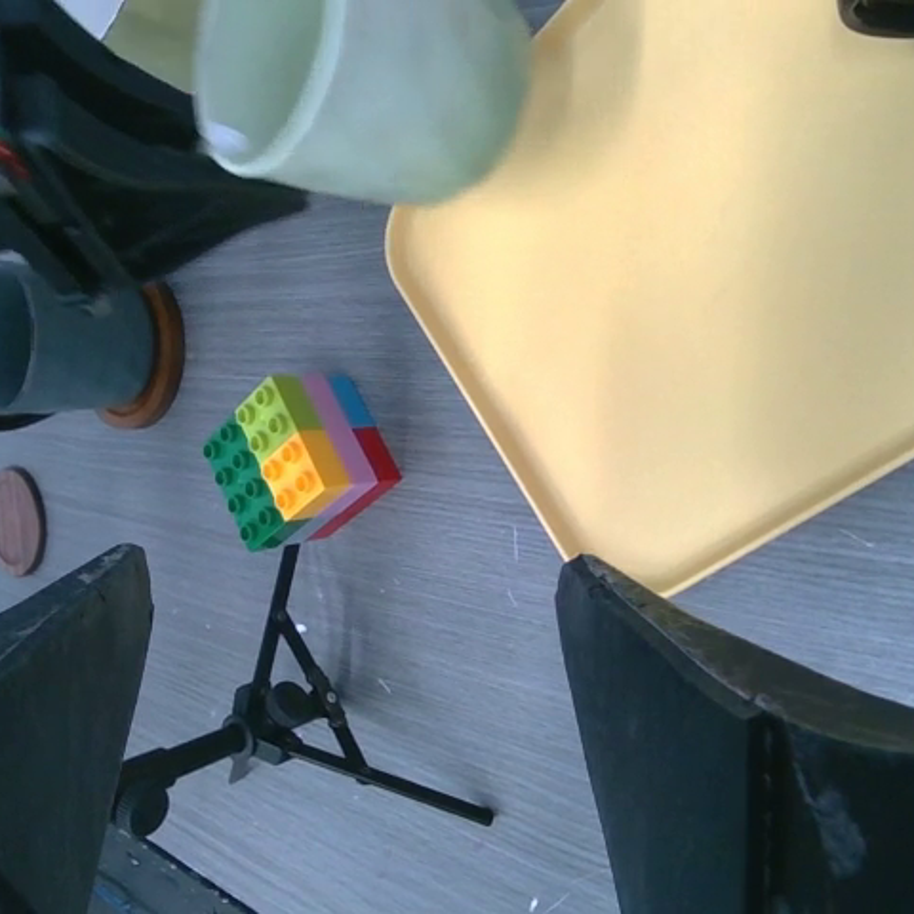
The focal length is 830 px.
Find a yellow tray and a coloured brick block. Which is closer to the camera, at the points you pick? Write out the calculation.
Yellow tray: at (808, 237), depth ~ 29.2 cm
Coloured brick block: at (275, 414), depth ~ 39.3 cm
Comparison: 29.2 < 39.3
Answer: yellow tray
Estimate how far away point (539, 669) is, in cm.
37.5
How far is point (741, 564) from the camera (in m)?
0.316
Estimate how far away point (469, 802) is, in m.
0.395
